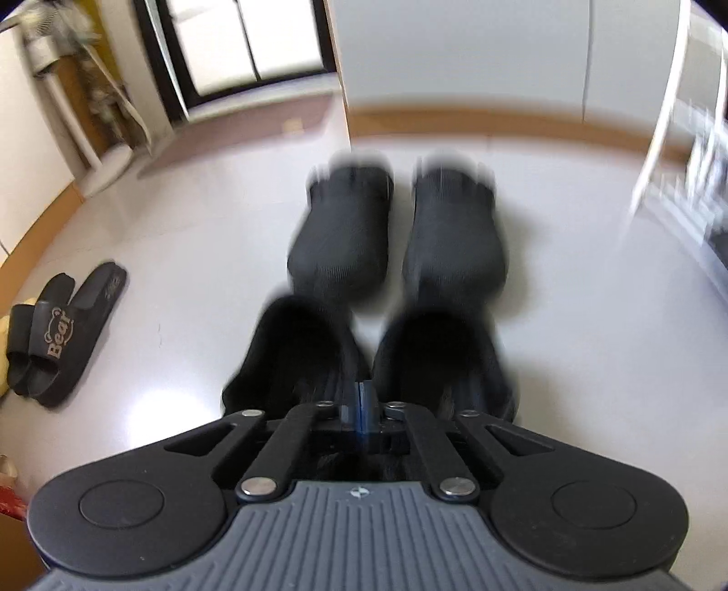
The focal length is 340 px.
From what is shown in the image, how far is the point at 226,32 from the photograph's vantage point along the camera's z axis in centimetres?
79.5

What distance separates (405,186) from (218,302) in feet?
1.151

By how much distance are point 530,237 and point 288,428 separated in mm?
455

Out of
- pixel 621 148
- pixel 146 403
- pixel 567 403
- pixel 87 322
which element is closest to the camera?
pixel 567 403

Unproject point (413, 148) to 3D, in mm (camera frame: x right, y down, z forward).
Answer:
(111, -329, 635)

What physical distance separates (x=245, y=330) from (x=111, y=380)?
209mm

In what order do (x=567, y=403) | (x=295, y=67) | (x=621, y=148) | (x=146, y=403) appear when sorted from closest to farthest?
(x=567, y=403) < (x=146, y=403) < (x=621, y=148) < (x=295, y=67)

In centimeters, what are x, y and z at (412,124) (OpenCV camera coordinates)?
(10.3, -36.3, 59.2)

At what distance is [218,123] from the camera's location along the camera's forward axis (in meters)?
0.983

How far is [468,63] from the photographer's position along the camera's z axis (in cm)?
47.5

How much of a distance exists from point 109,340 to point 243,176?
1.422 ft

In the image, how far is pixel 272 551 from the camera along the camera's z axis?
4.0cm

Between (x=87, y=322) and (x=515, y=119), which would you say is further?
(x=515, y=119)

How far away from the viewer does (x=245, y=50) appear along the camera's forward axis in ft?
2.819

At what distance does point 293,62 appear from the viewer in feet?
2.976

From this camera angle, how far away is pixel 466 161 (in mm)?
585

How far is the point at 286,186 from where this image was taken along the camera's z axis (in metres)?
0.586

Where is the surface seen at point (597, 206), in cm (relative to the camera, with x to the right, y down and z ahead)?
(41.8, -17.8, 46.8)

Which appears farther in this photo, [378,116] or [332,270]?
[378,116]

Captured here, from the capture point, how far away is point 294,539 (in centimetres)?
4.3

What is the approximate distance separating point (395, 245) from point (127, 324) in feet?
1.322

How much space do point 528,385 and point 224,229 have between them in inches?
19.53

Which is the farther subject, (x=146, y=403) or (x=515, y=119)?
(x=515, y=119)
